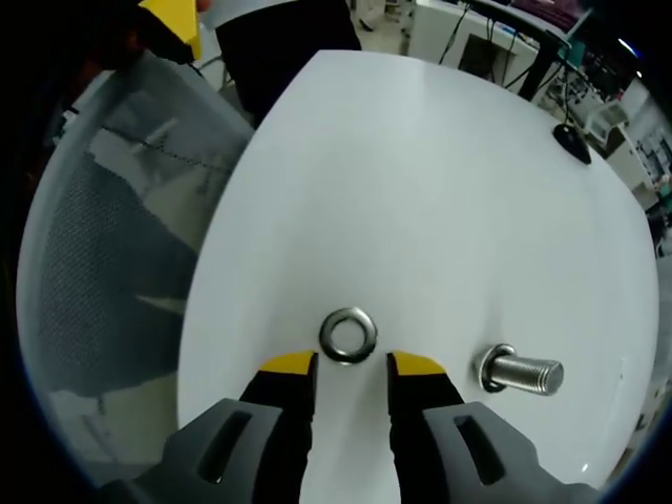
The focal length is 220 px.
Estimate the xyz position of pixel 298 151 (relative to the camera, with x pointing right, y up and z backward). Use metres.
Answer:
(-0.039, 0.091, -0.176)

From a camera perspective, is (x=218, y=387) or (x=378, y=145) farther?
(x=378, y=145)

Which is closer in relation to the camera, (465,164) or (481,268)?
(481,268)

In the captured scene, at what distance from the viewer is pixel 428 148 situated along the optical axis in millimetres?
174

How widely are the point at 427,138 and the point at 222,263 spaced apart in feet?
0.681

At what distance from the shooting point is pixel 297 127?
186mm

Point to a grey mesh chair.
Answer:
(104, 242)

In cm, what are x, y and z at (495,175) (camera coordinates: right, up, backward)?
(14.3, 7.6, -16.6)

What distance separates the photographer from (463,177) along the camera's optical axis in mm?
164

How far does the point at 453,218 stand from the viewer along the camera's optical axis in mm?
153

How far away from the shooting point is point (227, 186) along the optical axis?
16.9 centimetres

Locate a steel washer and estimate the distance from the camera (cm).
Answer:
[350,333], 13.2 cm

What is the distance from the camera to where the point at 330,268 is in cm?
14.5

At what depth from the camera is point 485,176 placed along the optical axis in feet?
0.542

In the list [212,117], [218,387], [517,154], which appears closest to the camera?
[218,387]

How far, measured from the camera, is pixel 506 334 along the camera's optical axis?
0.413 ft

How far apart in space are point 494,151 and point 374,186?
0.146 metres

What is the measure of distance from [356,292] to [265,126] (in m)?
0.185

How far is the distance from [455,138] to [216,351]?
27.8 cm

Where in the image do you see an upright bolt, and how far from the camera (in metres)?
[519,372], 0.081 metres
